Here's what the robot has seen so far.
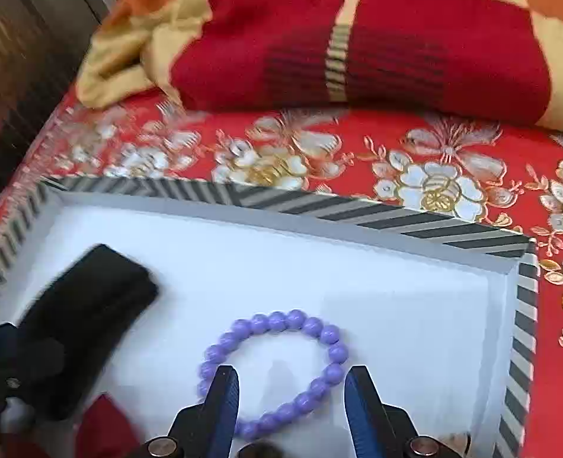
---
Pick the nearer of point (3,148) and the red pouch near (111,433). the red pouch near (111,433)
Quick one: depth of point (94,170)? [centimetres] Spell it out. twenty-nine centimetres
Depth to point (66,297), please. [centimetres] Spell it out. seventeen centimetres
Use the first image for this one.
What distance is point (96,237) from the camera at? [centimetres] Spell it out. twenty-four centimetres
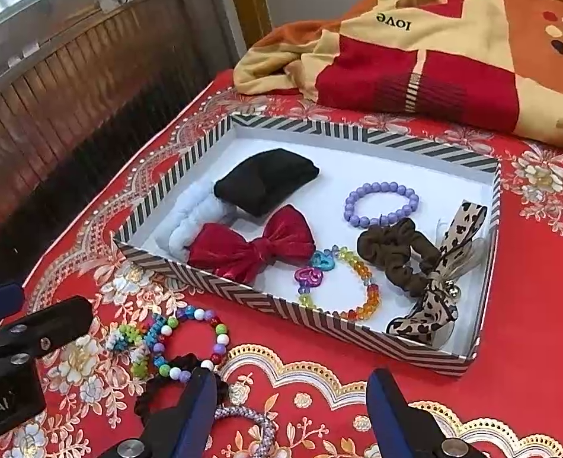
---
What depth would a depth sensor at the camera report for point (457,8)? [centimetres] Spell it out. forty-six centimetres
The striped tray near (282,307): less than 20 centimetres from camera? nope
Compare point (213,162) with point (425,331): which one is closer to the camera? point (425,331)
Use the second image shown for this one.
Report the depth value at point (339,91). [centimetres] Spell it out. forty-seven centimetres
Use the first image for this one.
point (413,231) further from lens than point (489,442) yep
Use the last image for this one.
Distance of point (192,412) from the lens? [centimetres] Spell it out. nine centimetres
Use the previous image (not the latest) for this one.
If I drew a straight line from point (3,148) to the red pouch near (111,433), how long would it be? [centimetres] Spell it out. forty-eight centimetres
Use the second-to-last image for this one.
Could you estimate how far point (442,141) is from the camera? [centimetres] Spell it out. twenty-two centimetres
